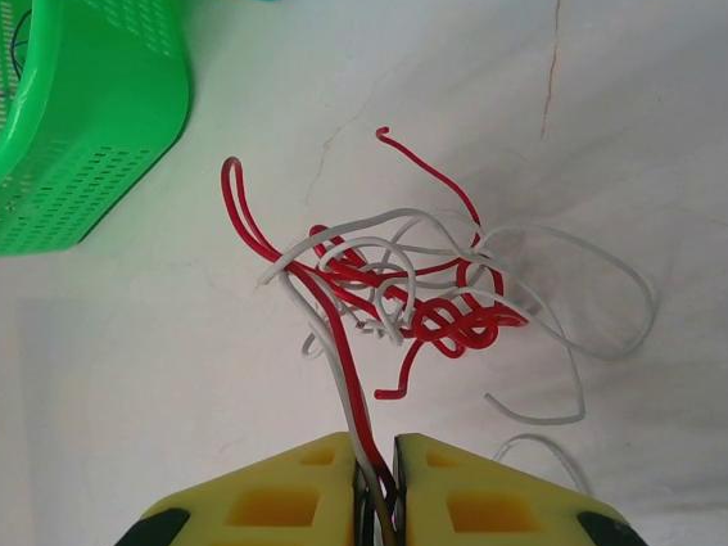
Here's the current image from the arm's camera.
Input: Move the end effector until it points at the green basket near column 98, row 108 — how far in each direction, sideways and vertical? In centimetres, please. Answer in a sentence.
Output: It needs 14.3 cm to the left and 3.4 cm up.
Input: The green basket: still ahead of the fingertips after they advance 9 cm in the direction they face?
Output: yes
